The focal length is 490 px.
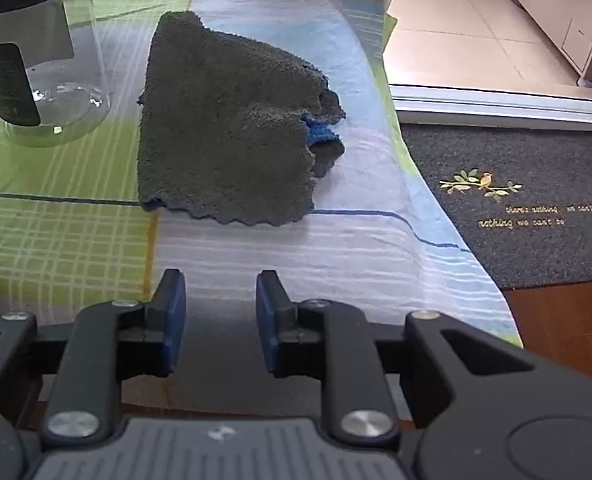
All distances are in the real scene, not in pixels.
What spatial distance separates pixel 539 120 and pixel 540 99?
86 mm

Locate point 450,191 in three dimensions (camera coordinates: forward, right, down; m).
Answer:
(0.879, 0.282, -0.080)

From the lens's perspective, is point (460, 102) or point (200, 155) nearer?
point (200, 155)

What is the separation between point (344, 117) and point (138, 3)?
0.863 ft

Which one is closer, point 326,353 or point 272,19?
point 326,353

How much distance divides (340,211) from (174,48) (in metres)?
0.150

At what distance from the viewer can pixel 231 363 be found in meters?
0.245

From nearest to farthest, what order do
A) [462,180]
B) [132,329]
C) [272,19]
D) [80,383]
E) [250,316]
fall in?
1. [80,383]
2. [132,329]
3. [250,316]
4. [272,19]
5. [462,180]

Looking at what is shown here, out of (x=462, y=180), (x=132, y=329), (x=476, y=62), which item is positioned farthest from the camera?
(x=476, y=62)

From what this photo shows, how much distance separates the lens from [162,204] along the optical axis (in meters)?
0.271

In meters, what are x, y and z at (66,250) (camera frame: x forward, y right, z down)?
(0.245, -0.119, 0.008)

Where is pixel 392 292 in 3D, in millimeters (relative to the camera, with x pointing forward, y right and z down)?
(251, 49, 27)

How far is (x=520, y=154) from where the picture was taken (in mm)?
954

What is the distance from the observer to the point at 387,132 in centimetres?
33.5

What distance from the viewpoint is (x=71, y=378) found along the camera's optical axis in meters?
0.065

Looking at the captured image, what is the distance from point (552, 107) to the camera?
1.028m

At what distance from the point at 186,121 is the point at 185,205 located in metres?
0.059

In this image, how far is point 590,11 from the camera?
1072 mm

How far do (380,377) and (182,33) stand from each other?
0.957ft

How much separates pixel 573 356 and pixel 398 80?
0.759 metres

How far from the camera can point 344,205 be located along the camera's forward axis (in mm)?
282

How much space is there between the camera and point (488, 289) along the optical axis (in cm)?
28.8

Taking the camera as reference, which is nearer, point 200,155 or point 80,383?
point 80,383
